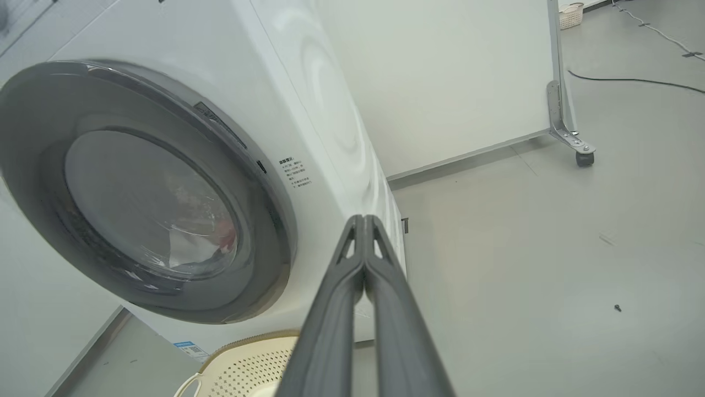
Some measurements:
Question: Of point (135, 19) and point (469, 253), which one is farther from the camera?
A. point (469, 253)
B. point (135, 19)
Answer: A.

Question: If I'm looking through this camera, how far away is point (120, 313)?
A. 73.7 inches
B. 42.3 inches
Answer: B.

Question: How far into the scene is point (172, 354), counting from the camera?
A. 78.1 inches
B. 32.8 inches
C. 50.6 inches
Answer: B.

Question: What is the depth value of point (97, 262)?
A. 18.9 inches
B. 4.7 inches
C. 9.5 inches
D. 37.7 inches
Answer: A.

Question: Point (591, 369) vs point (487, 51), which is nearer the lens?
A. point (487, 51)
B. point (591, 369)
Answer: B.

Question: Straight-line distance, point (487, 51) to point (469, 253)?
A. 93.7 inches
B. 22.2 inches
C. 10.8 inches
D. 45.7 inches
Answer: B.

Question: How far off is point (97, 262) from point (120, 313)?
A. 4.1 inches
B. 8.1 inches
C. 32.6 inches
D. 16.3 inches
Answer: C.

